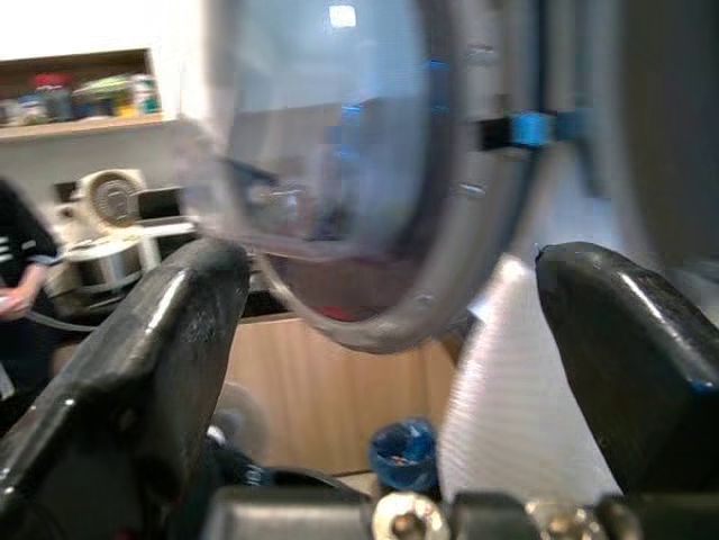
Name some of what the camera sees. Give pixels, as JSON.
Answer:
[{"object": "round glass door", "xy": [360, 168]}]

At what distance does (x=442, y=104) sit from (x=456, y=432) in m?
0.27

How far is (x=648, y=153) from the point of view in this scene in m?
0.23

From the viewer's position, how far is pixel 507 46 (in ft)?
0.81

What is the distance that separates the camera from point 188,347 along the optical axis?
0.226 ft

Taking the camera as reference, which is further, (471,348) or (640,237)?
(471,348)

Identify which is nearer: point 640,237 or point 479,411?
point 640,237

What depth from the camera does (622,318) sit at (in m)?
0.07

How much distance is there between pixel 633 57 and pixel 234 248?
9.27 inches

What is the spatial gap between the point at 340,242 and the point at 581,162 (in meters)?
0.18

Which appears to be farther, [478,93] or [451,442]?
[451,442]

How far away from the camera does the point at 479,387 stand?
0.35m

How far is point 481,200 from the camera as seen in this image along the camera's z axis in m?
0.27

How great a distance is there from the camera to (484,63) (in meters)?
0.25

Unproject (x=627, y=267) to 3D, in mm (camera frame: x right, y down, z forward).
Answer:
(46, 1, 77)

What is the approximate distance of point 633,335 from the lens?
6.9 centimetres

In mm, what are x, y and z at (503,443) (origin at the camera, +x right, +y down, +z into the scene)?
(100, 126, 315)

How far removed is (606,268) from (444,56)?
0.22 metres
